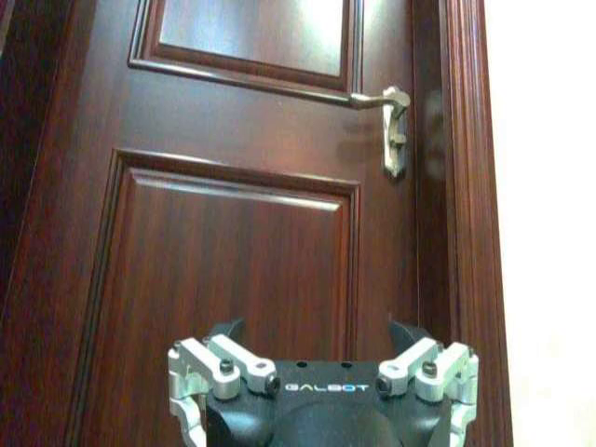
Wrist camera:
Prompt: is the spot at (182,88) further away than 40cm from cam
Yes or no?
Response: Yes.

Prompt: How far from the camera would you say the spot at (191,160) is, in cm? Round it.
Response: Its depth is about 55cm.

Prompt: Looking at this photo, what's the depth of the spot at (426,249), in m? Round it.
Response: Somewhere near 0.54m.

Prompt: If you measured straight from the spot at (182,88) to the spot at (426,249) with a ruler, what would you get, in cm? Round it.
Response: Straight line: 50cm.

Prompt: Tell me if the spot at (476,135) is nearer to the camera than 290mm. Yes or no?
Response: No.

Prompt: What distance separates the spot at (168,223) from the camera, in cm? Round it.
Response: Around 53cm.

